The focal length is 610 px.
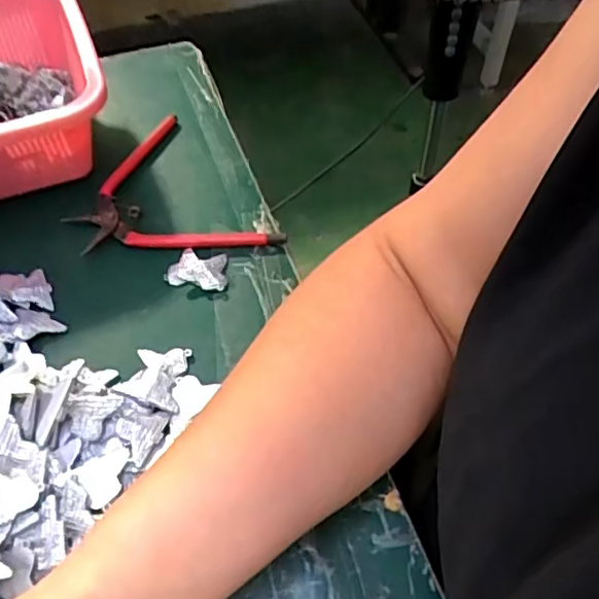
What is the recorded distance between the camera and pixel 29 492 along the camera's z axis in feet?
0.954

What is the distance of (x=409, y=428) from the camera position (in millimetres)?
289

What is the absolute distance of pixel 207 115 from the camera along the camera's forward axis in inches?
19.10

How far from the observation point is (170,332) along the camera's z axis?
0.368m

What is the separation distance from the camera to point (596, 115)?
7.61 inches

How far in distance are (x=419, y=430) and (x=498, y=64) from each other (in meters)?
1.992

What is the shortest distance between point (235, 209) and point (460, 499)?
0.271 metres

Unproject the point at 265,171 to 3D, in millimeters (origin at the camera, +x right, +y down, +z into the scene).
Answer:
(-85, -315, 1503)

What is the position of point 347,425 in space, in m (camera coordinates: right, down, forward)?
(0.021, 0.055, 0.265)

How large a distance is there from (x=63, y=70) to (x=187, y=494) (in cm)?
36.5

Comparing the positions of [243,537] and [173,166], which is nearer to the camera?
[243,537]

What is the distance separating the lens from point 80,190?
435 mm

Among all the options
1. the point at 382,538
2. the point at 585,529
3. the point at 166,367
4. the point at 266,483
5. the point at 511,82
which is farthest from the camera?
the point at 511,82

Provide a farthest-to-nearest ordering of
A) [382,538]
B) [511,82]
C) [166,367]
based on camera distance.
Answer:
[511,82]
[166,367]
[382,538]

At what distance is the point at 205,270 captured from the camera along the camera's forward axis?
384 mm

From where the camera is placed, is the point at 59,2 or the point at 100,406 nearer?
the point at 100,406

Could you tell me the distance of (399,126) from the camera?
1536mm

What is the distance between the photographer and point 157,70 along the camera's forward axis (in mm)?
523

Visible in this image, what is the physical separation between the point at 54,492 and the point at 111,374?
7.4 cm

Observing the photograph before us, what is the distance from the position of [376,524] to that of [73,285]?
9.20 inches

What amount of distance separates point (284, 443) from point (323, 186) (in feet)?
4.197

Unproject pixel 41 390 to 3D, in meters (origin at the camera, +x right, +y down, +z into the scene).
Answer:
(-0.133, 0.047, 0.315)

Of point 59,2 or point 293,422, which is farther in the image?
point 59,2
